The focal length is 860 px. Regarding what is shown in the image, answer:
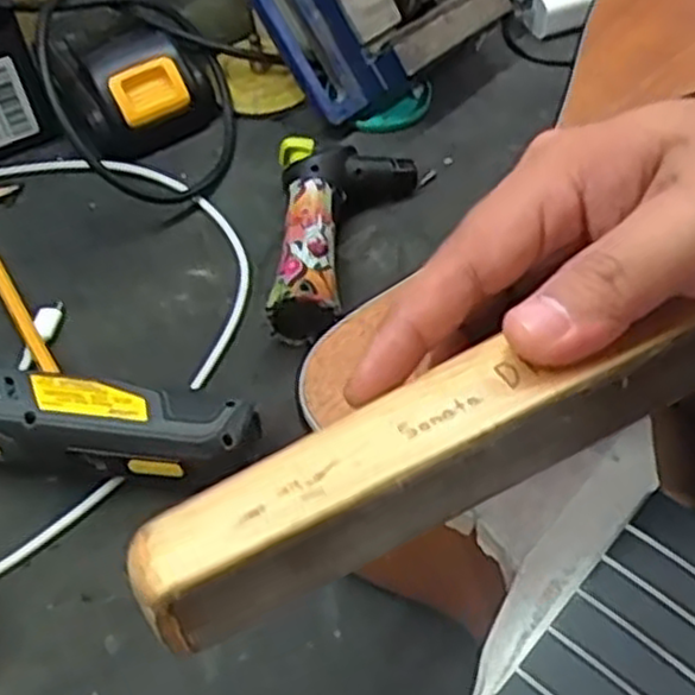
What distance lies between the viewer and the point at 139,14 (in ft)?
1.70

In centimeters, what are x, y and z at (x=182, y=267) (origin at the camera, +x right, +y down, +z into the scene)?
(-8.7, -4.1, 46.9)

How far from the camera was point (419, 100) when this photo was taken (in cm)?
54.2

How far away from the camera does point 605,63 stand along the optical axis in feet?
1.21

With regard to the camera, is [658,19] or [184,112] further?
[184,112]

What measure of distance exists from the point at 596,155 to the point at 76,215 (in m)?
0.35

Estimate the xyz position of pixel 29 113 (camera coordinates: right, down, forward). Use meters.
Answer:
(-0.182, -0.134, 0.522)

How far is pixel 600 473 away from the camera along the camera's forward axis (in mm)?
253

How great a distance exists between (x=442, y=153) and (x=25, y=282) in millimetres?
243

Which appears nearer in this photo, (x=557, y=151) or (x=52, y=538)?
(x=557, y=151)

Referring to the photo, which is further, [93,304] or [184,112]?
[184,112]

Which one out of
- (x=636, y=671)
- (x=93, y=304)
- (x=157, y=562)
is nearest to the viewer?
(x=157, y=562)

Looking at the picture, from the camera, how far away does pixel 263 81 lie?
54.9 centimetres

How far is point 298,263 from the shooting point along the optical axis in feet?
1.37

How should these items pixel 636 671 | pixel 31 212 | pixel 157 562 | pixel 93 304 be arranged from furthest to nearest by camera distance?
pixel 31 212
pixel 93 304
pixel 636 671
pixel 157 562

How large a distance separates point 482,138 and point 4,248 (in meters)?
0.28

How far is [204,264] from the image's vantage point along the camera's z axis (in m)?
0.47

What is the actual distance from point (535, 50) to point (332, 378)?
0.38 meters

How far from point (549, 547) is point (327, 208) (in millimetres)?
256

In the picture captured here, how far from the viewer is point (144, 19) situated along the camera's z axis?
20.52 inches

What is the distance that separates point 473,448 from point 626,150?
0.09 m

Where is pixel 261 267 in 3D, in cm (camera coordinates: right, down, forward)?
(-4.4, -4.2, 46.6)

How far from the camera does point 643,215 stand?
0.708ft
